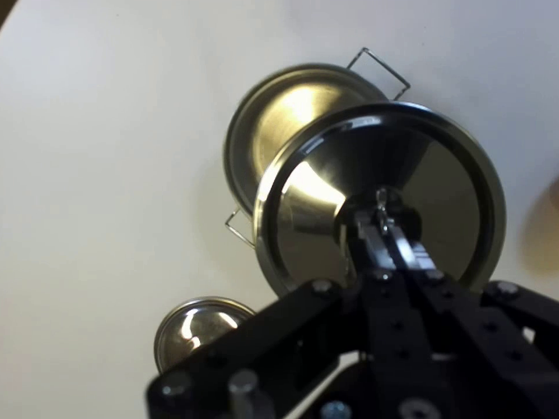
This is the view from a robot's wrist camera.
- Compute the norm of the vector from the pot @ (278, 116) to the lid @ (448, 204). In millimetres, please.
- Roughly 99 millimetres.
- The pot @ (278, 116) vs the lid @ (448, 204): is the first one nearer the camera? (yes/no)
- no
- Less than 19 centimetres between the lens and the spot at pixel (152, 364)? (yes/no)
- no
